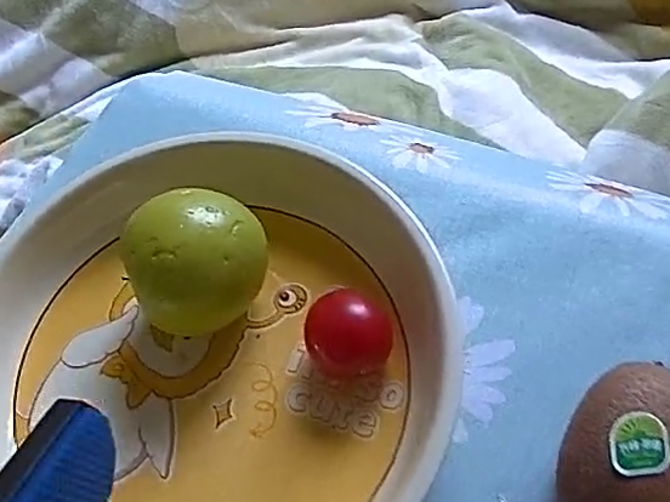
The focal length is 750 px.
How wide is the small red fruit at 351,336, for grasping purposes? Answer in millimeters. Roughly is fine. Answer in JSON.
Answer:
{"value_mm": 31}
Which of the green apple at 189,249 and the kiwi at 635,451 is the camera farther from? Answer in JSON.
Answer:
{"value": "green apple"}
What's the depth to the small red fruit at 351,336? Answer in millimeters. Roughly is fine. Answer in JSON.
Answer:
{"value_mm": 252}
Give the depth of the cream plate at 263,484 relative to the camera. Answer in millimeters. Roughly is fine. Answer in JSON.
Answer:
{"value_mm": 244}
